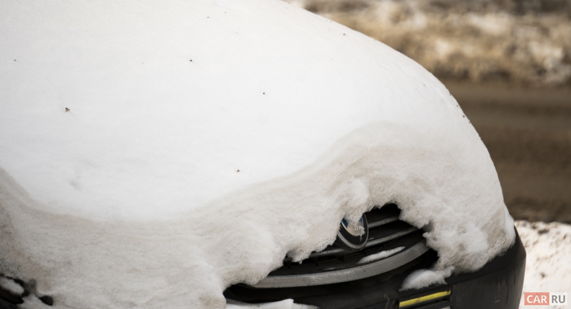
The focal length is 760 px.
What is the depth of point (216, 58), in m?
2.695
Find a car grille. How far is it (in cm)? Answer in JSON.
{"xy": [351, 259], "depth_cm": 268.5}
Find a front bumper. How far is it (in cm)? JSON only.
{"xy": [389, 296], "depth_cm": 269.4}
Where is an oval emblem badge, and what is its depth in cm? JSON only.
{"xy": [353, 235], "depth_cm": 263.9}
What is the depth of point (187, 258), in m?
2.387
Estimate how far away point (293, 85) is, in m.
2.686
